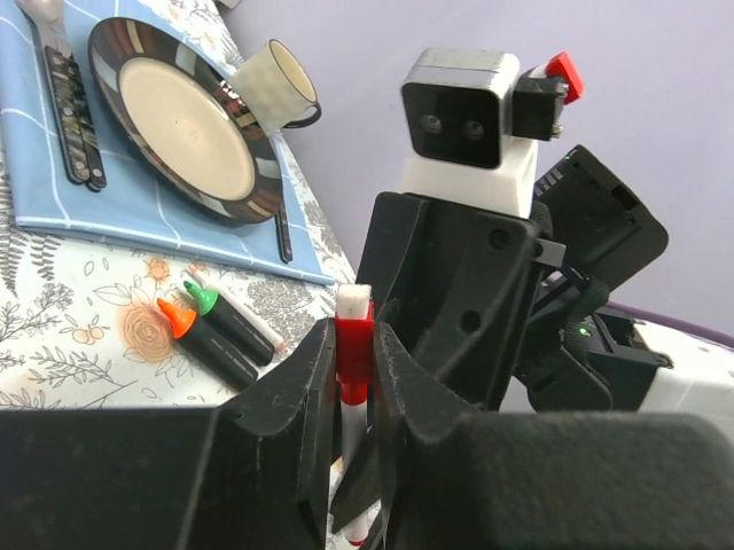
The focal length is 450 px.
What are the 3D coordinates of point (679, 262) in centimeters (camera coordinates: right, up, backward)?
(38.0, 1.9, -52.6)

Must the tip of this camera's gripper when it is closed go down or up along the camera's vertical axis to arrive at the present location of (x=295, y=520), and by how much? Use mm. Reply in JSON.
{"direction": "down", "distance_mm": 18}

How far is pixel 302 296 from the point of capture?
0.50 meters

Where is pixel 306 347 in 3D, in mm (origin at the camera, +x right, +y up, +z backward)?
(-13, -18, -116)

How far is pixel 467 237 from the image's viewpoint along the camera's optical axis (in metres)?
0.18

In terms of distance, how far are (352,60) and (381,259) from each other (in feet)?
1.88

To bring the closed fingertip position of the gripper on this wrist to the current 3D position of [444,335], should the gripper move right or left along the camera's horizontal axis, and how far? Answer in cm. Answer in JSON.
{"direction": "right", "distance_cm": 3.3}

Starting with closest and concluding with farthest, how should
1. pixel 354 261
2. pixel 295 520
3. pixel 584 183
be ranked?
pixel 295 520 → pixel 584 183 → pixel 354 261

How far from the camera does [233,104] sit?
514mm

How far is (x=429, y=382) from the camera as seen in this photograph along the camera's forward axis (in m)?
0.09

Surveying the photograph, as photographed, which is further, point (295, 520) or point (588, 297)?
point (588, 297)

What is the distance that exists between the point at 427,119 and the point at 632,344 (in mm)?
189

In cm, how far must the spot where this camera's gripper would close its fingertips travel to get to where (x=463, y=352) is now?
4.2

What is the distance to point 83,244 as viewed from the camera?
0.29 m

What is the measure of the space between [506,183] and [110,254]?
26.6 cm

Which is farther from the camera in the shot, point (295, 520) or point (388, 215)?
point (388, 215)

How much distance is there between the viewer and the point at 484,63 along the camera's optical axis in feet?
0.54

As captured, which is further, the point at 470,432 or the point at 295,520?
the point at 295,520

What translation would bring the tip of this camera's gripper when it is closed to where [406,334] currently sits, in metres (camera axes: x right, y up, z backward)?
(0.022, -0.005, -0.038)

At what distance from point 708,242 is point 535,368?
41.0 centimetres

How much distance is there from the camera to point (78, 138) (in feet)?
1.04

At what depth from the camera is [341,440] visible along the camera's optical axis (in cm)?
15.7

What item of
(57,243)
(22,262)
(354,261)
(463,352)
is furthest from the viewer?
(354,261)

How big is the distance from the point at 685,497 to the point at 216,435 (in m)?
0.03

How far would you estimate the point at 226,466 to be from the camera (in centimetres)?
3.9

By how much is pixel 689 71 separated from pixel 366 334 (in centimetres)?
58.2

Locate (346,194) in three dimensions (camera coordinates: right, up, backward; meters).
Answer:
(-0.017, 0.129, -0.684)
